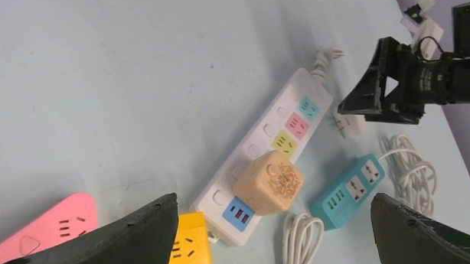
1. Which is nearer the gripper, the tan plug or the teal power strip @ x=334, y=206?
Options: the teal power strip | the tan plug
the tan plug
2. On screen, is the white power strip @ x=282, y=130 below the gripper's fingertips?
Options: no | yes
no
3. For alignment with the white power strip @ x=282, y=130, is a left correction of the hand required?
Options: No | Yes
No
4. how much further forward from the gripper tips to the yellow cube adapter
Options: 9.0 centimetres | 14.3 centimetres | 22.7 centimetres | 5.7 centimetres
5.7 centimetres
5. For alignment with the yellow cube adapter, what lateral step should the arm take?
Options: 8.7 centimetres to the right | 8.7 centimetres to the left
8.7 centimetres to the left
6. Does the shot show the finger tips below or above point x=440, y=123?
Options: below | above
below
